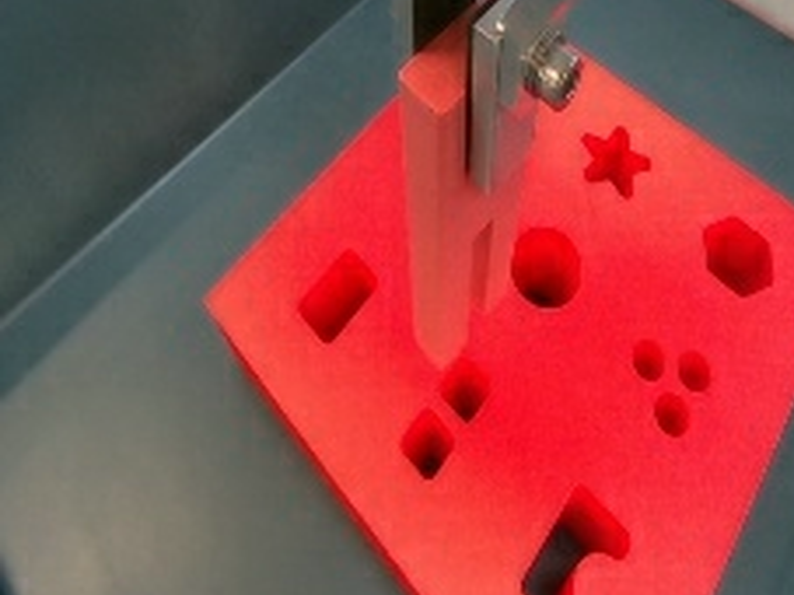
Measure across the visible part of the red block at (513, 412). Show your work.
Physical span ≈ 23.1 cm
Edges: (381, 550), (746, 173)
Span in the image = sqrt((746 - 381)^2 + (550 - 173)^2) = 525 px
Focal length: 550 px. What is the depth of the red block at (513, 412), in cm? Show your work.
Distance = focal length * physical span / span in the image = 550 * 23.1 / 525 = 24.2 cm
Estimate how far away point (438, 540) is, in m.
0.215
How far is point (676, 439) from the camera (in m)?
0.229
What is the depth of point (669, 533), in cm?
21.3
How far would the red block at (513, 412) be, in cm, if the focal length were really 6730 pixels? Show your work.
Distance = focal length * physical span / span in the image = 6730 * 23.1 / 525 = 296.1 cm
